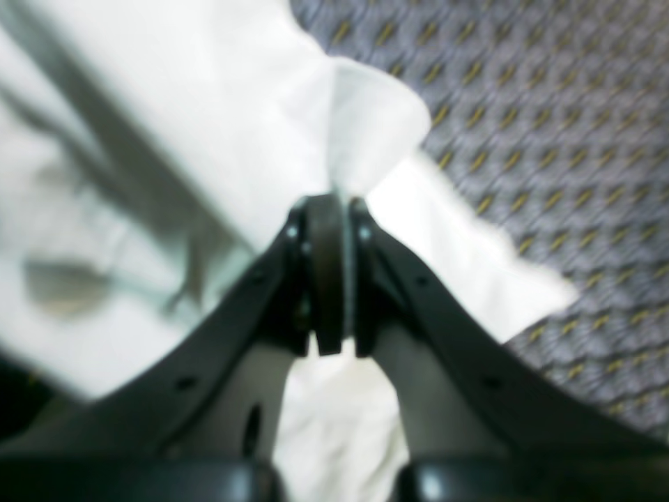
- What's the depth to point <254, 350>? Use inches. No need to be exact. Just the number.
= 3
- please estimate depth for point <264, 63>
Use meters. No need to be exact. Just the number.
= 0.18
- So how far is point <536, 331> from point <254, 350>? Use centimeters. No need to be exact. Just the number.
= 22
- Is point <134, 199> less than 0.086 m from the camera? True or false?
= false
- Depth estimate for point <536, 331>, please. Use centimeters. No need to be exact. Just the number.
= 24
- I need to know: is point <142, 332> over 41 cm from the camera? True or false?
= false
